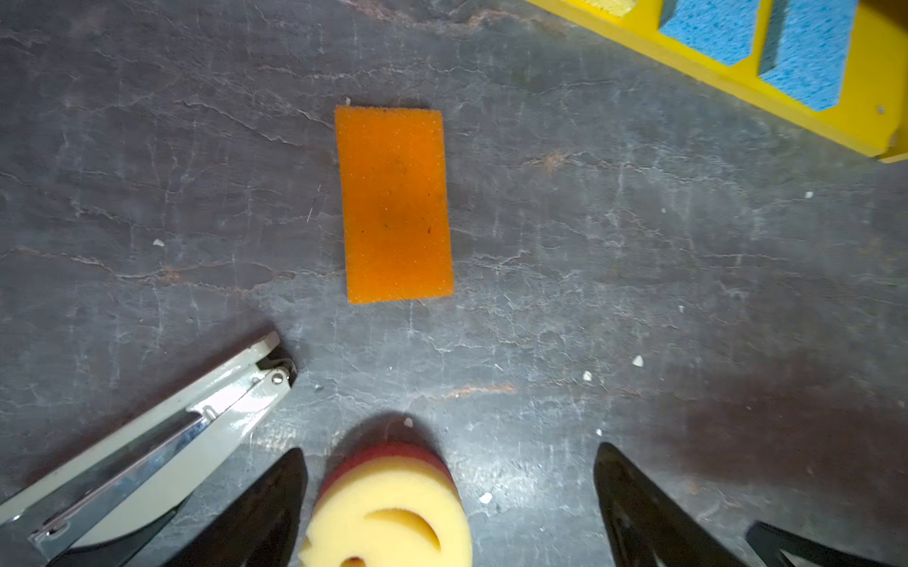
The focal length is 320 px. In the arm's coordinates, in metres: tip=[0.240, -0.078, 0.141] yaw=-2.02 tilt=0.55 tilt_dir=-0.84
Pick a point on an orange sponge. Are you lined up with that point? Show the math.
Orange sponge: pixel (389, 140)
Going straight down, the gripper lands at: (408, 365)
Offset right in the picture ≈ -0.014 m
Offset up in the picture ≈ 0.139 m
Picture right, in the arm's axes = (cos(yaw), sin(yaw)) = (cos(-2.02), sin(-2.02)) = (-0.434, -0.901)
Picture up, in the arm's axes = (-sin(yaw), cos(yaw)) = (0.901, -0.434)
Move = offset right * picture right + offset up * picture up = -0.014 * (-0.434, -0.901) + 0.139 * (0.901, -0.434) = (0.131, -0.048) m
New position = tip + move = (0.240, -0.078) + (0.131, -0.048) = (0.371, -0.126) m
Distance to move = sqrt(0.131^2 + (-0.048)^2) = 0.140 m
Lined up (within 0.02 m)? 0.140 >= 0.02, so no
